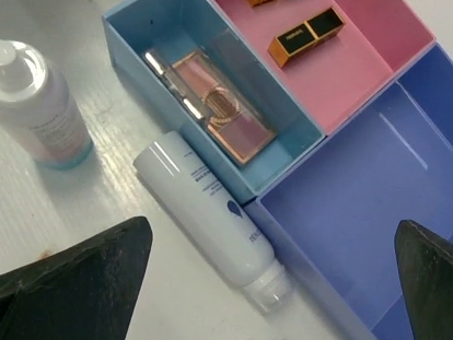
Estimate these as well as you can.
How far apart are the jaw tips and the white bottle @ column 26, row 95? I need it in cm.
Roughly 15.3 cm.
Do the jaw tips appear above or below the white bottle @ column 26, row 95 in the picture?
Below.
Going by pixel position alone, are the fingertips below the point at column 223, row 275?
No.
